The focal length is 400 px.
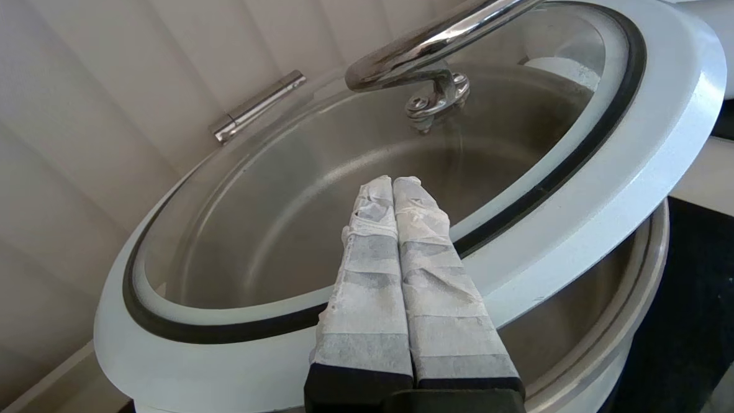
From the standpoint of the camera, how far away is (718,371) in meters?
0.233

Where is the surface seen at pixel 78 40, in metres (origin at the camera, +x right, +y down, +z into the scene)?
(-0.224, -0.129, 0.306)

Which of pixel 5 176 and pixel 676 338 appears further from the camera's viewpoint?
pixel 5 176

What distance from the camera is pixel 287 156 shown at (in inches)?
14.73

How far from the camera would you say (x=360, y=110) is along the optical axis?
1.237 ft

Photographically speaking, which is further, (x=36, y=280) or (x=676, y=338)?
(x=36, y=280)

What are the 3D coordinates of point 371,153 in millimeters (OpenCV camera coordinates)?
(4, -53, 403)

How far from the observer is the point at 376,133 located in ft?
1.289

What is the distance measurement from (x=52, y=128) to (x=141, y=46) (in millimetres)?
99

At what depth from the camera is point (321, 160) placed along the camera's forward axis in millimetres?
392

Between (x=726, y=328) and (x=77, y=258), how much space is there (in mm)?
512

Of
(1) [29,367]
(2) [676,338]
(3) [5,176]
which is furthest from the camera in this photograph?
(1) [29,367]

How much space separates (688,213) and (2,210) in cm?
54.1

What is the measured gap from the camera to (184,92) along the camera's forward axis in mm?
370

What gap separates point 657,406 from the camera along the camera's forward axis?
0.756 ft

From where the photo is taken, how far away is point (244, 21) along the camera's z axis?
14.76 inches

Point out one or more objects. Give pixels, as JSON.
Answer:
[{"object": "handle", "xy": [444, 36]}]

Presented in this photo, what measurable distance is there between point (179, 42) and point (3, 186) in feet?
0.609
